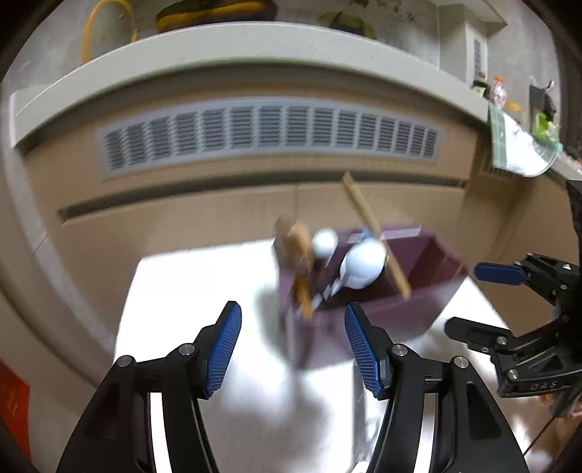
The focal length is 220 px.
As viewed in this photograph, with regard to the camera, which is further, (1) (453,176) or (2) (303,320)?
(1) (453,176)

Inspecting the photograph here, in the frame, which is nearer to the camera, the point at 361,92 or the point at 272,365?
the point at 272,365

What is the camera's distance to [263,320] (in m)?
0.250

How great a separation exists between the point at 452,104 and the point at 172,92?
0.460 meters

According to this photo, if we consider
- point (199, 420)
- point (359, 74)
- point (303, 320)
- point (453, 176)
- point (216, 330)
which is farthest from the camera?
point (453, 176)

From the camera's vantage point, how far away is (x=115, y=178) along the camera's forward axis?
244 mm

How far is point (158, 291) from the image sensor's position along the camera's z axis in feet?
0.887

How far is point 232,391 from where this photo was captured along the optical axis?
0.583ft

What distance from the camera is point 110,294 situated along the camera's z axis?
0.354 metres

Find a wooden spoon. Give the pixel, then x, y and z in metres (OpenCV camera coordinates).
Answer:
(300,269), at (0.007, 0.019, 0.177)

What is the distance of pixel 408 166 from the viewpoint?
1.164ft

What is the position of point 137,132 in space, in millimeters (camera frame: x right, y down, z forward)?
(-209, -154, 220)

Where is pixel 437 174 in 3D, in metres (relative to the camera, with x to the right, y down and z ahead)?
(0.304, -0.151, 0.380)

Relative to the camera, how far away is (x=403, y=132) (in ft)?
1.027

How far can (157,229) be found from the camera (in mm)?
312

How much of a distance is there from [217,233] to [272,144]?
0.164m

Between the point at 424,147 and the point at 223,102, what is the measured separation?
0.352 meters

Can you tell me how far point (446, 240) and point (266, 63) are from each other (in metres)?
0.596
